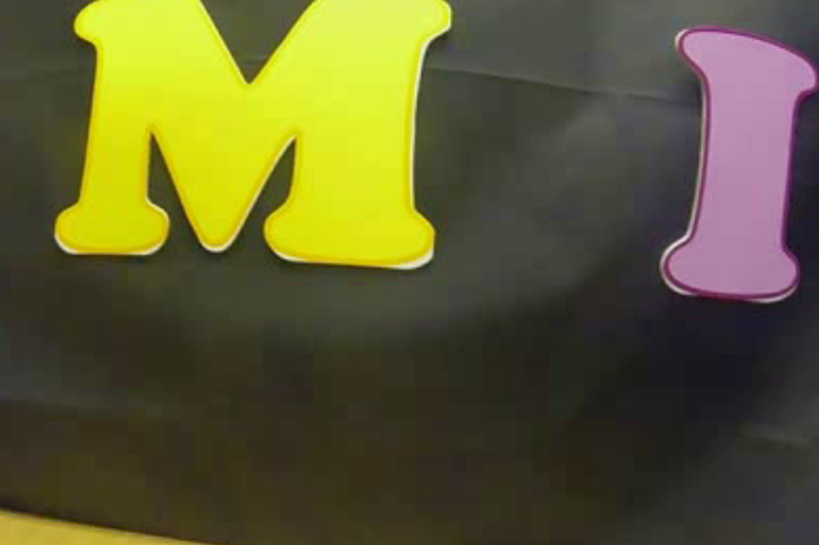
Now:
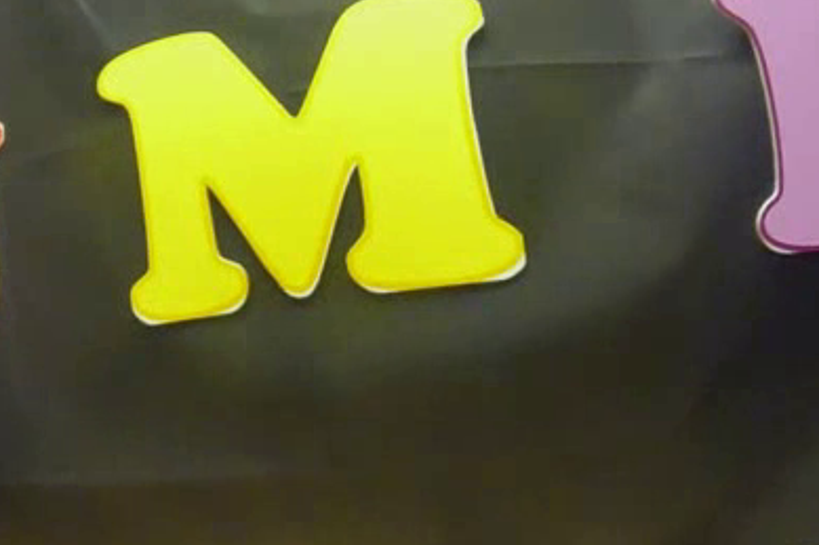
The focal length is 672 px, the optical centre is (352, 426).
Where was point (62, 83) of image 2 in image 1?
[43, 14]
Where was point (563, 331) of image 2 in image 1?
[454, 329]
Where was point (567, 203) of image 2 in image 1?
[485, 208]
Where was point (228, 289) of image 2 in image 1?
[148, 232]
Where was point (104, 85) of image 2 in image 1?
[81, 23]
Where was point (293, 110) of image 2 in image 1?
[249, 77]
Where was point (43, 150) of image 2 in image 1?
[8, 74]
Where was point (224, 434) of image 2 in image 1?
[112, 373]
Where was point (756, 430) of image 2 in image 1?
[622, 452]
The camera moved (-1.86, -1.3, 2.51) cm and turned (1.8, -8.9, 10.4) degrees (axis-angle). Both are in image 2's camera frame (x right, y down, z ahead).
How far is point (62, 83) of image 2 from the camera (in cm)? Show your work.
Same point in image 1: (43, 14)
Lens distortion: too large to triangulate
Depth by eye ~ 53.7 cm
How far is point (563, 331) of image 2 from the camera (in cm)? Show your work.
Same point in image 1: (454, 329)
Lens distortion: too large to triangulate
Depth by eye ~ 52.9 cm
